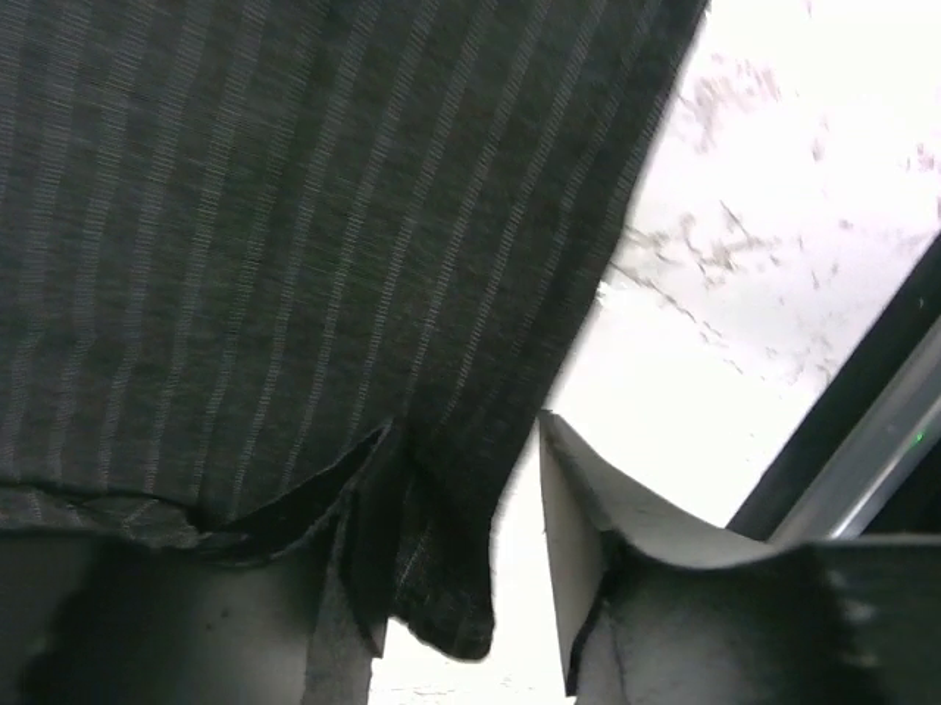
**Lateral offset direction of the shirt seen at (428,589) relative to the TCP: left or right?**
For the shirt seen at (428,589), it's left.

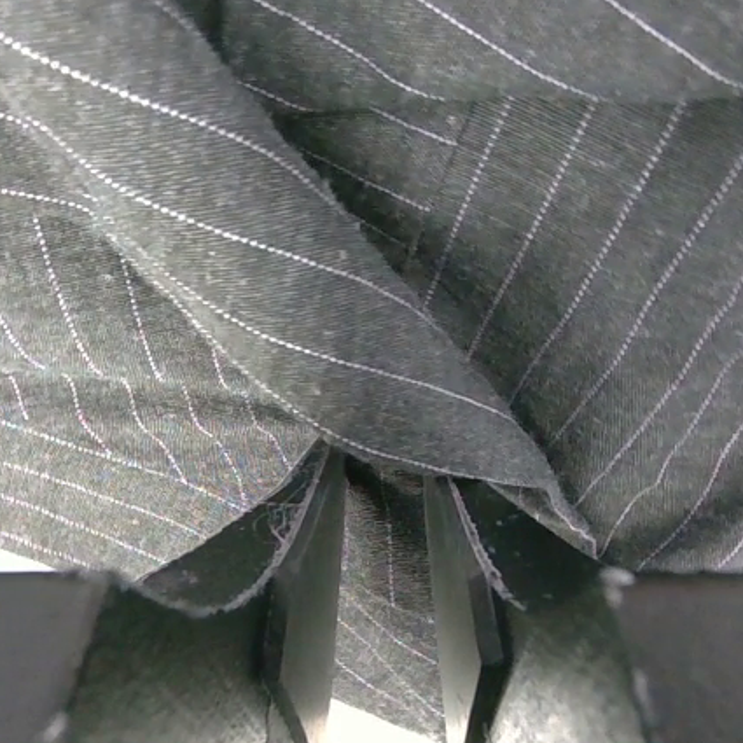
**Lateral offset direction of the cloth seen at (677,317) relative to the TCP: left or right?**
For the cloth seen at (677,317), it's right.

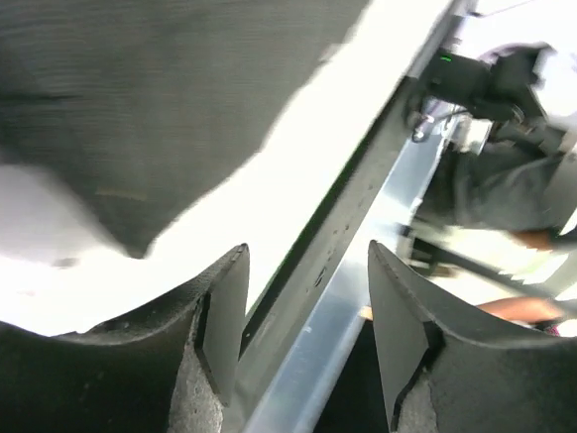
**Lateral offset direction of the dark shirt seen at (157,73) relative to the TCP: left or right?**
For the dark shirt seen at (157,73), it's left.

